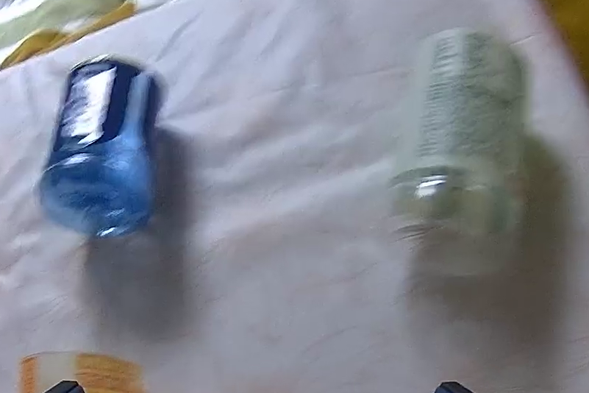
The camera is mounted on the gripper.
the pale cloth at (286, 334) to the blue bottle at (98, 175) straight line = 0.12 meters.
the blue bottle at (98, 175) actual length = 0.10 meters.
